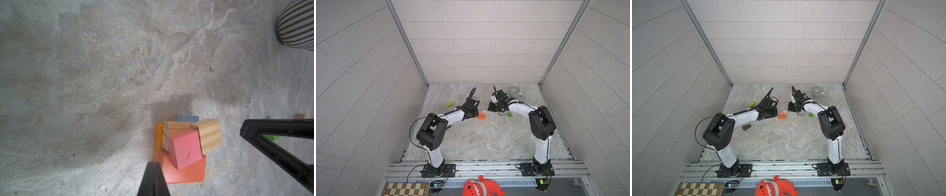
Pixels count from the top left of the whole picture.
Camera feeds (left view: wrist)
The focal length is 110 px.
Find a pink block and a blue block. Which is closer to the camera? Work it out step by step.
Pink block: pixel (184, 149), depth ≈ 10.9 cm
Blue block: pixel (187, 118), depth ≈ 14.6 cm
Comparison: 10.9 < 14.6
Closer: pink block
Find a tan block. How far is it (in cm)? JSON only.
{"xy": [209, 135], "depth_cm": 12.1}
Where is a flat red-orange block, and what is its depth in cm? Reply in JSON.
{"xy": [187, 173], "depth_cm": 12.7}
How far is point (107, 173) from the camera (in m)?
0.124
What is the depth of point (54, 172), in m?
0.107
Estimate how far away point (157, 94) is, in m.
0.148
